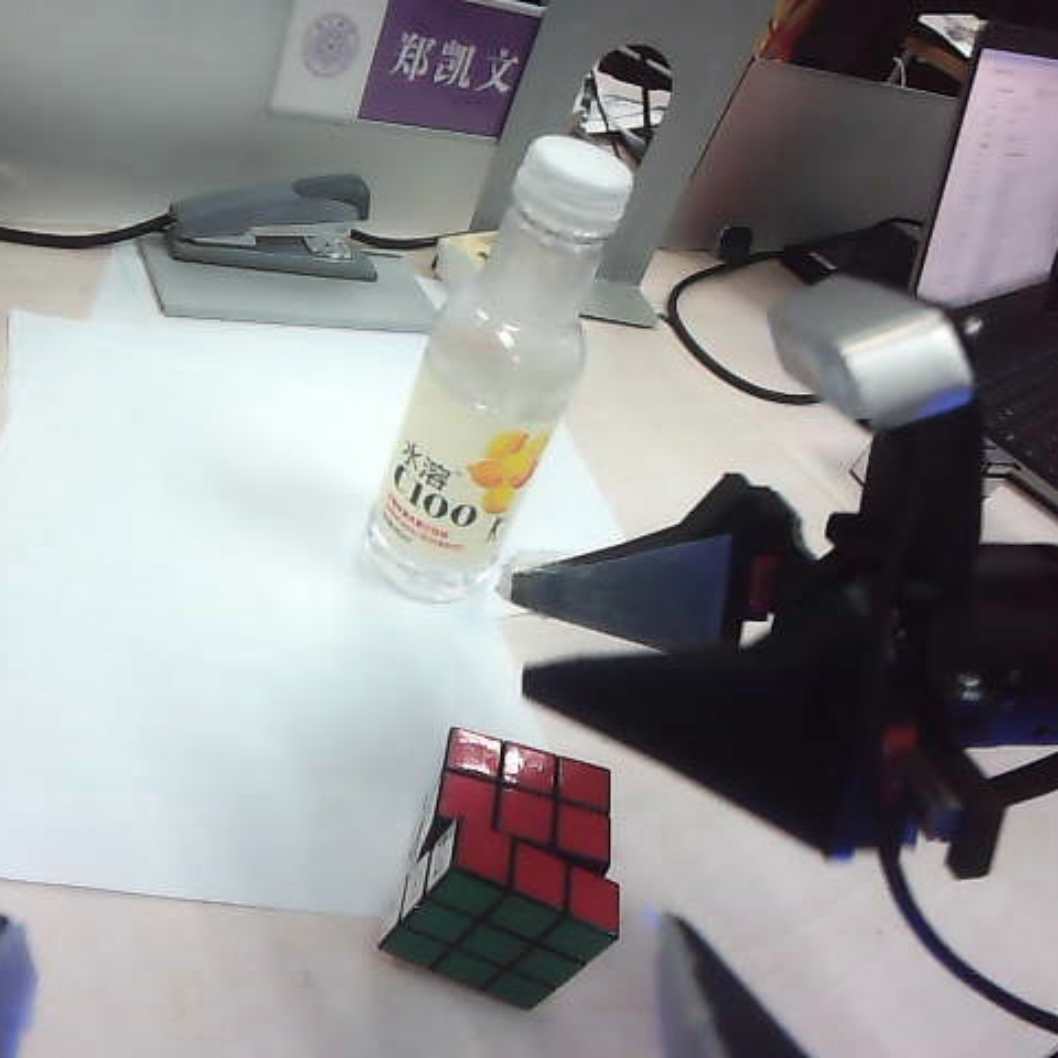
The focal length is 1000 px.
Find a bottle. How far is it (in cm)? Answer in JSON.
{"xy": [505, 353], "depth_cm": 38.4}
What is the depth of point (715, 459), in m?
0.642
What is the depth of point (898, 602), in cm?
25.6
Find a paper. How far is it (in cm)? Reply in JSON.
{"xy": [166, 693], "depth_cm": 38.2}
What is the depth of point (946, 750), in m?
0.225
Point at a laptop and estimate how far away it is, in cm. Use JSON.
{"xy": [1039, 87], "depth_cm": 78.9}
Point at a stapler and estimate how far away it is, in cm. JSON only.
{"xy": [270, 225], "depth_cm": 61.7}
